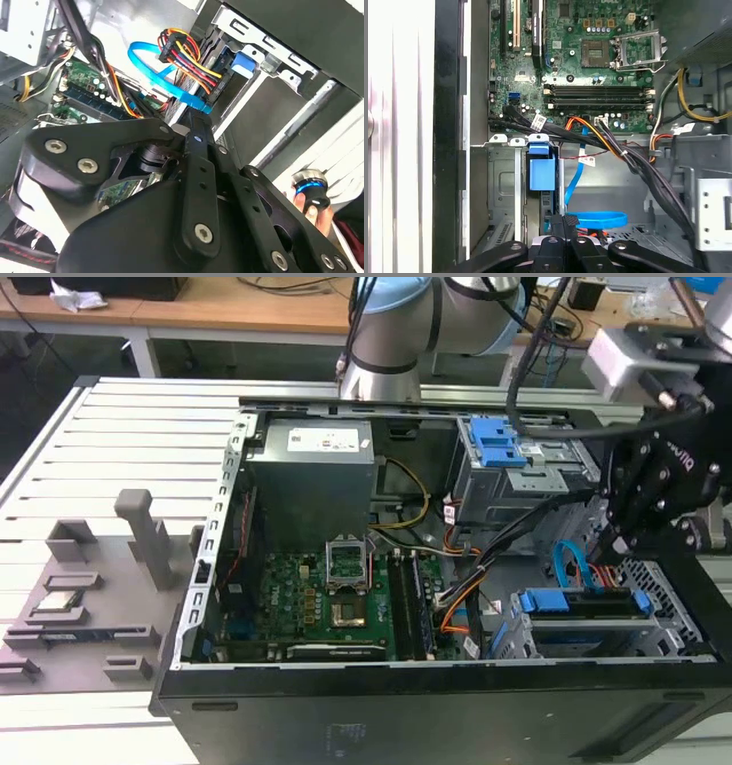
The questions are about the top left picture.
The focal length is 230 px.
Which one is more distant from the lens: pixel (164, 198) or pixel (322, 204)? pixel (322, 204)
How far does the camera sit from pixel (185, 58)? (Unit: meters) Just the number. 0.171
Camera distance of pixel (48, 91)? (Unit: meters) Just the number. 0.346
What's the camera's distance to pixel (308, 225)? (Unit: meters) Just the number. 0.093
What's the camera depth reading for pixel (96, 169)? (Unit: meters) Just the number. 0.071
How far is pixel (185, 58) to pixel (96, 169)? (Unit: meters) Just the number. 0.125
